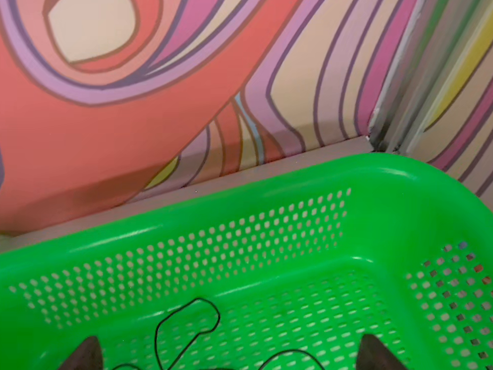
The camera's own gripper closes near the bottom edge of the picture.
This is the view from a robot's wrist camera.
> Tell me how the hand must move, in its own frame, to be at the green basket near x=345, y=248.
4.0 inches to the right; 4.2 inches down; 6.6 inches forward.
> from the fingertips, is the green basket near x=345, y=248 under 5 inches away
No.
